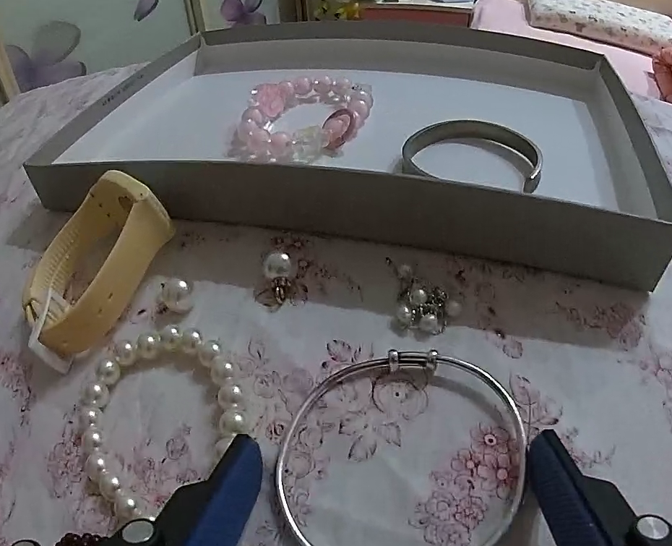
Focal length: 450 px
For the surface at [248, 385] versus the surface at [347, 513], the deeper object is the surface at [248, 385].
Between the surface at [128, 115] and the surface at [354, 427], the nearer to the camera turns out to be the surface at [354, 427].
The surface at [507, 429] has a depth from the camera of 0.116 metres.
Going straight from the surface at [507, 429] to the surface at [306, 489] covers 0.060 metres.
